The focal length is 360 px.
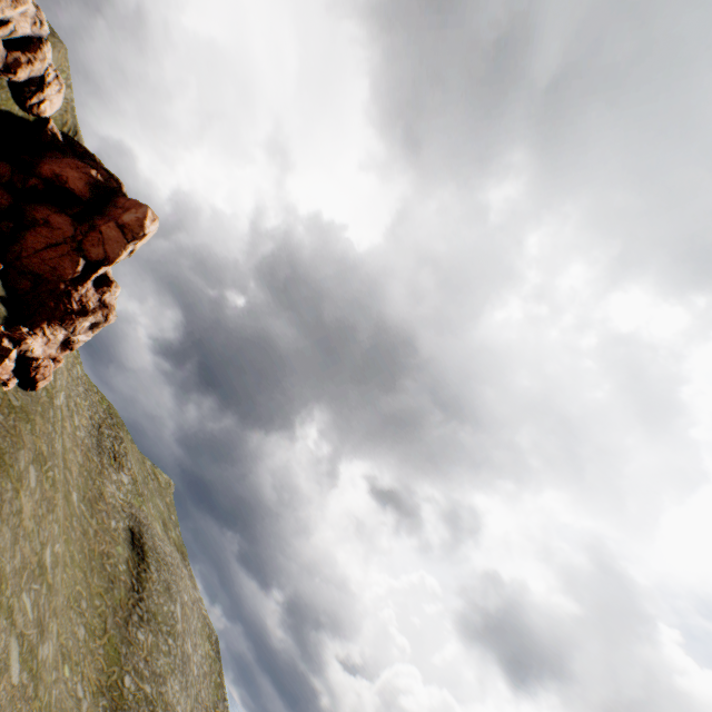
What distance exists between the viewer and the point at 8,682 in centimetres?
1211

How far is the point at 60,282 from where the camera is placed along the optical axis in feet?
64.1

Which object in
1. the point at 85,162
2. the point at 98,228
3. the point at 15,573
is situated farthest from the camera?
the point at 85,162

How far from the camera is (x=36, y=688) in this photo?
13906 millimetres

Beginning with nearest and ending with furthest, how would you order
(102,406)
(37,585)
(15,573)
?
(15,573) → (37,585) → (102,406)

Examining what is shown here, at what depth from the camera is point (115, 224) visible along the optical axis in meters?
20.2

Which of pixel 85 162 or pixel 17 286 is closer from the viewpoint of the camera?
pixel 17 286

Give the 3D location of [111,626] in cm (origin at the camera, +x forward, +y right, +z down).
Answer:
(2353, -1614, 1791)

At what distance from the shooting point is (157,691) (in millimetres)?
23922

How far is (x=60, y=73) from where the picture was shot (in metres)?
20.6

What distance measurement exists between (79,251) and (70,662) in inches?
834

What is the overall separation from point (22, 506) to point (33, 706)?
7.38 m

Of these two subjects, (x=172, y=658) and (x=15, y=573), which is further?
(x=172, y=658)

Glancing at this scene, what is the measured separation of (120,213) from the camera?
68.8 feet

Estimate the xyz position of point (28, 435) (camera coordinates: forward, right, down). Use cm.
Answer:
(1585, -1459, 354)

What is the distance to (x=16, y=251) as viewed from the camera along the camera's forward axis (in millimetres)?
17922

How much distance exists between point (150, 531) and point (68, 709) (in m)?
21.6

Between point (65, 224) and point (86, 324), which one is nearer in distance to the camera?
point (65, 224)

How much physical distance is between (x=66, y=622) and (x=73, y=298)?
57.0 feet

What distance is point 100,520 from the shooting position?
2912 centimetres

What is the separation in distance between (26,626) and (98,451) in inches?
949

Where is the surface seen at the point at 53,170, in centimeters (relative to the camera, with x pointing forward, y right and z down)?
(1908, -1619, -993)

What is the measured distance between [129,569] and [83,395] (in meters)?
18.5
